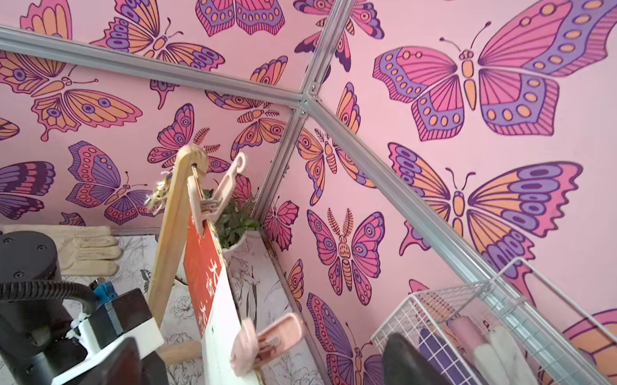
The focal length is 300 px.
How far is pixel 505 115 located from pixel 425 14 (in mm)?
210

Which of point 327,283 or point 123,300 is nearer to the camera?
point 123,300

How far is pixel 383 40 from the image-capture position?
23.23 inches

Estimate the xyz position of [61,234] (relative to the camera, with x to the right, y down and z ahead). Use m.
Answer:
(-0.558, 0.088, 0.593)

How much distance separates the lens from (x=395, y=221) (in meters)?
0.565

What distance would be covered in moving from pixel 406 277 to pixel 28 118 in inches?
29.48

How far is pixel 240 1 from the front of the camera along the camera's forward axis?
22.04 inches

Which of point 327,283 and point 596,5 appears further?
point 327,283

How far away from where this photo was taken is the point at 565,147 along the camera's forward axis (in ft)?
1.279

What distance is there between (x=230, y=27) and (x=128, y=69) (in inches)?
8.46

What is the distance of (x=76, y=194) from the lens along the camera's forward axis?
2.035 ft

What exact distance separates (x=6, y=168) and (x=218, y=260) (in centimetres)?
64.3

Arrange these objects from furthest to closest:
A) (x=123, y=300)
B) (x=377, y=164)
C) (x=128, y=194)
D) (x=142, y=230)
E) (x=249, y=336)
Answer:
(x=142, y=230)
(x=128, y=194)
(x=377, y=164)
(x=123, y=300)
(x=249, y=336)

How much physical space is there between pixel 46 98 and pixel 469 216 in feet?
2.435

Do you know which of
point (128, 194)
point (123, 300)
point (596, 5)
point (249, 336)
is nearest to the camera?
point (249, 336)

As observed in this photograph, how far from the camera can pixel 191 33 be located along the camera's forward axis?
1.794ft

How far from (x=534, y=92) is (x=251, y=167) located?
605mm

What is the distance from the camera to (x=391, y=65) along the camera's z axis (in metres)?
0.576

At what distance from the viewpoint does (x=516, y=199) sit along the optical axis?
0.424 m

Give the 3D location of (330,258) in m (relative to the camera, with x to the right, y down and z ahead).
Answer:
(0.043, 0.140, 0.698)

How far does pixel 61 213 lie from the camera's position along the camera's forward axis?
24.80 inches

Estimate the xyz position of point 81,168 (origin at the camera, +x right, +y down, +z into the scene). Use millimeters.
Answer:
(-508, -50, 591)

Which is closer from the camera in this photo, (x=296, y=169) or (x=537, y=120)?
(x=537, y=120)
